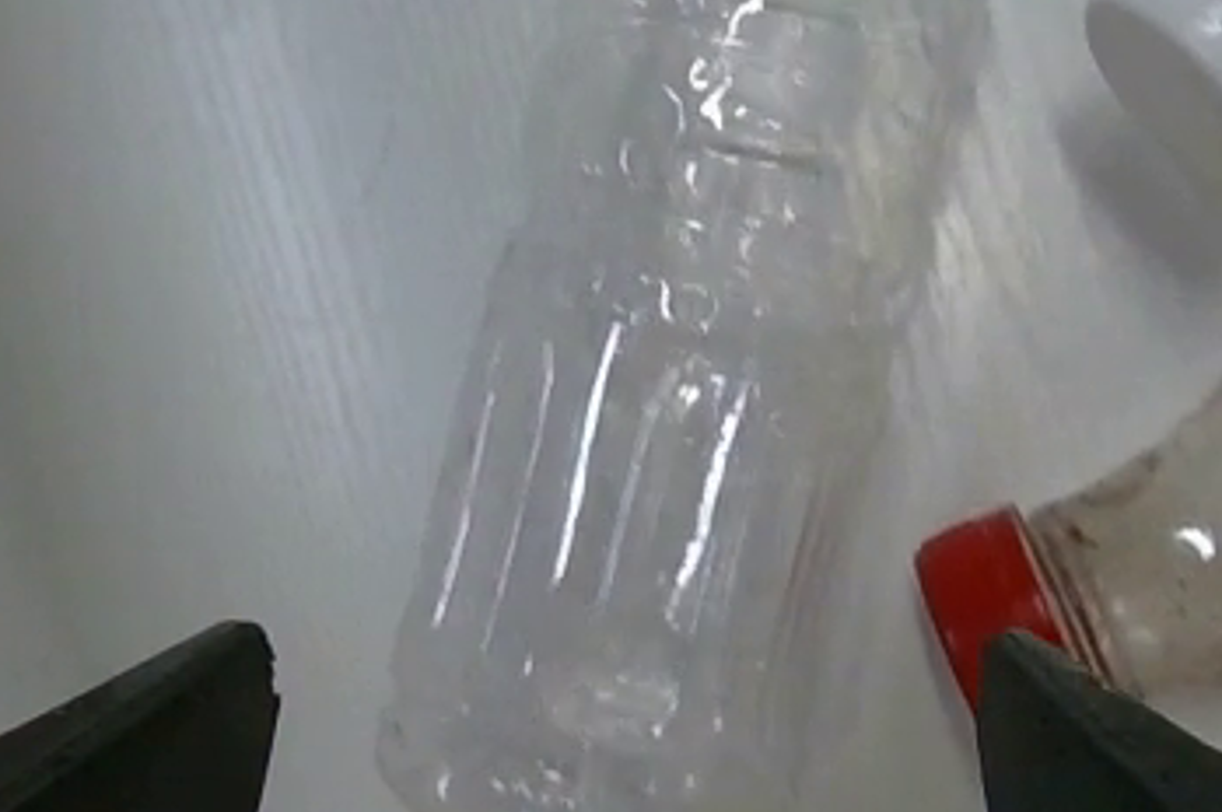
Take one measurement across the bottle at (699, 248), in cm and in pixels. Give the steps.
Real span ≈ 7.1 cm
Opposite edges: (529, 206), (910, 301)
Span in pixels = sqrt((910 - 529)^2 + (301 - 206)^2) = 393 px
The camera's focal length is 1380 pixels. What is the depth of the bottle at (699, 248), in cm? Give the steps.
Depth = focal length * real span / span in pixels = 1380 * 7.1 / 393 = 24.9 cm
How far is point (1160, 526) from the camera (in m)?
0.204
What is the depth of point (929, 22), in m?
0.240
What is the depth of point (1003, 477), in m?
0.239
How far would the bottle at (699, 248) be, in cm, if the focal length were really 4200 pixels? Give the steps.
Depth = focal length * real span / span in pixels = 4200 * 7.1 / 393 = 75.9 cm
